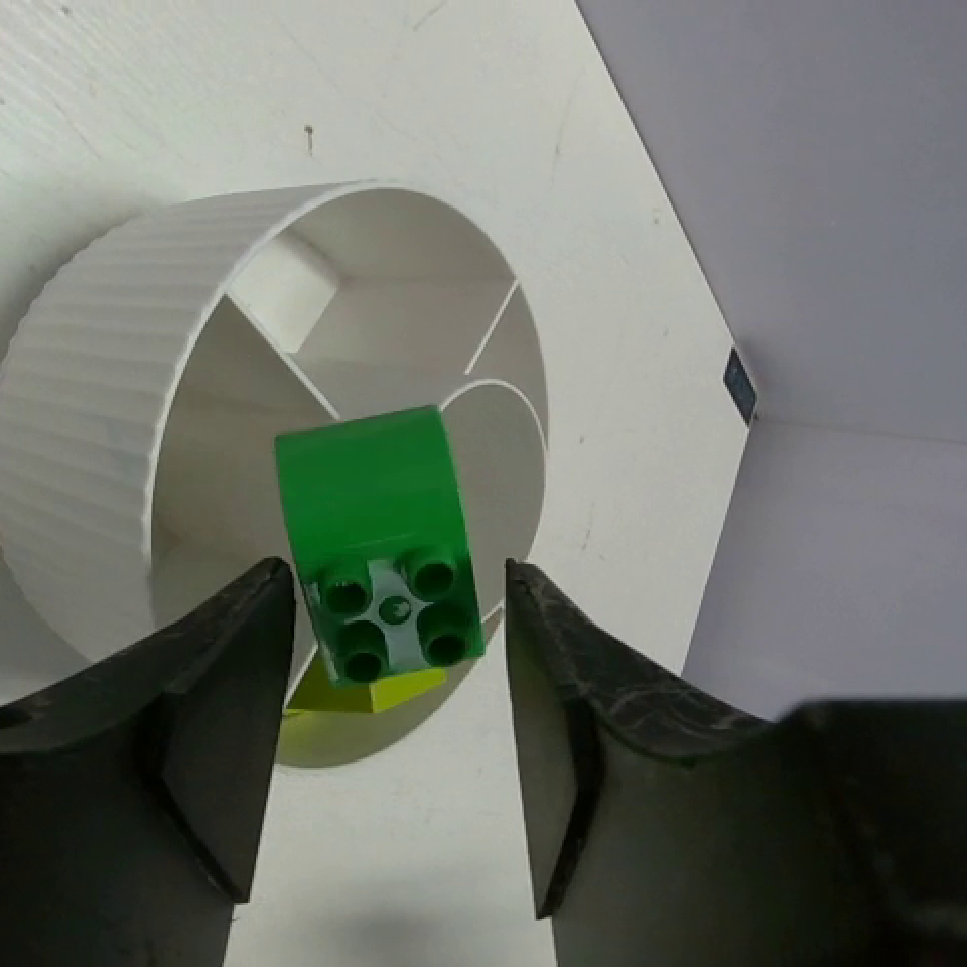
depth of the dark green lego at <371, 504>: 13.4 centimeters
width across the dark green lego at <371, 504>: 3.0 centimeters
the dark green lego at <371, 504> maximum length: 4.7 centimeters
